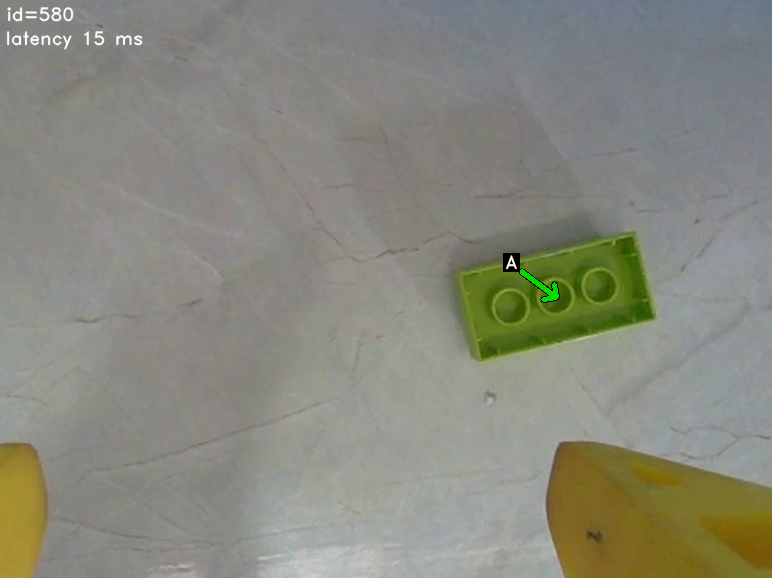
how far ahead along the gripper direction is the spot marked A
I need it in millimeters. Approx. 129 mm.
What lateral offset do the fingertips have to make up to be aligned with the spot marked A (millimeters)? Something like 92 mm right.
